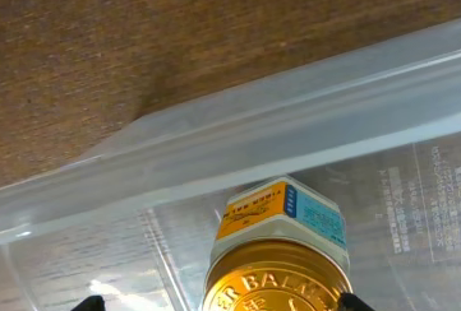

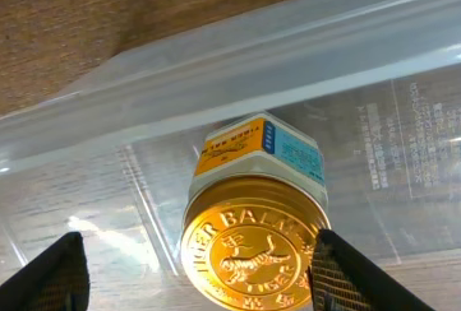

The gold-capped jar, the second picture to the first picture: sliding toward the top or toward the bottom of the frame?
toward the bottom
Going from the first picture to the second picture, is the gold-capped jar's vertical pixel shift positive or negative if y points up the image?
positive
